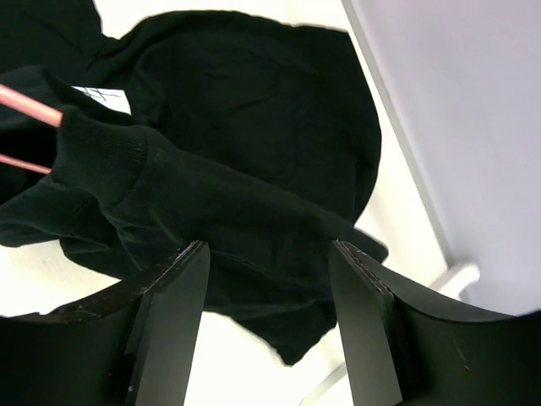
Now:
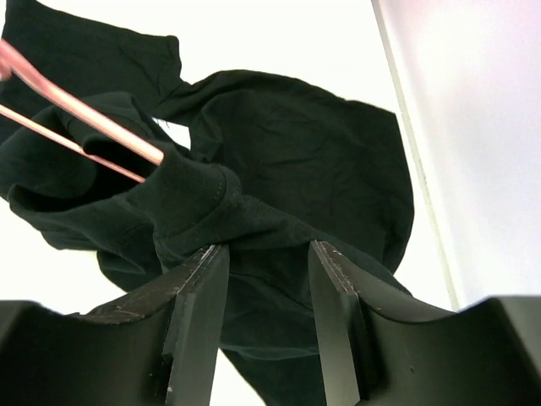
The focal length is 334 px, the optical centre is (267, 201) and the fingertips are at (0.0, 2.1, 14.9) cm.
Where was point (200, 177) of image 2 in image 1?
[113, 141]
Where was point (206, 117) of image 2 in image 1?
[143, 75]
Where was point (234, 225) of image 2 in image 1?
[169, 188]
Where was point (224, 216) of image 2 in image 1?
[154, 180]
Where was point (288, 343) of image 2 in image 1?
[261, 300]
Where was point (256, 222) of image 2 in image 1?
[192, 183]
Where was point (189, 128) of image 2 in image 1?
[125, 91]
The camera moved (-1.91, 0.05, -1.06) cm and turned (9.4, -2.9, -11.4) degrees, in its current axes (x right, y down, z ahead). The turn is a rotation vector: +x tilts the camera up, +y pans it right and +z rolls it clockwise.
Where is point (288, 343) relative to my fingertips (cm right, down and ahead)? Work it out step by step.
Same point in image 1: (261, 300)
Lens distortion: small
Without the rotation = (261, 300) rotated by (-9.4, 2.9, 11.4) degrees = (252, 361)
Parallax in x = 252 - 288 = -36 px
Pixels from centre = 252 - 267 = -15 px
Depth = (focal length · move right - pixels from centre · move ahead) / parallax = (334 · (-1.91) - (-15) · (-1.06)) / (-36) = (-637.94 - 15.9) / (-36) = -653.84 / (-36) = 18.2 cm
Right of the camera = (x - centre x) · depth / focal length = (288 - 267) · 18.2 / 334 = 1.1 cm
Down from the camera = (y - centre y) · depth / focal length = (343 - 201) · 18.2 / 334 = 7.7 cm
Offset = (right, down, depth) - fingertips = (1.1, 7.7, 18.2) - (0.0, 2.1, 14.9) = (1.1, 5.6, 3.3) cm
Is that point where the fingertips would close? no
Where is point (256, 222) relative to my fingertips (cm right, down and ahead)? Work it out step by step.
Same point in image 1: (192, 183)
Lens distortion: small
Without the rotation = (192, 183) rotated by (-9.4, 2.9, 11.4) degrees = (209, 225)
Parallax in x = 209 - 256 = -47 px
Pixels from centre = 209 - 267 = -58 px
Depth = (focal length · move right - pixels from centre · move ahead) / parallax = (334 · (-1.91) - (-58) · (-1.06)) / (-47) = (-637.94 - 61.48) / (-47) = -699.42 / (-47) = 14.9 cm
Right of the camera = (x - centre x) · depth / focal length = (256 - 267) · 14.9 / 334 = -0.5 cm
Down from the camera = (y - centre y) · depth / focal length = (222 - 201) · 14.9 / 334 = 0.9 cm
Offset = (right, down, depth) - fingertips = (-0.5, 0.9, 14.9) - (0.0, 2.1, 14.9) = (-0.5, -1.2, 0.0) cm
Is that point where the fingertips would close? maybe
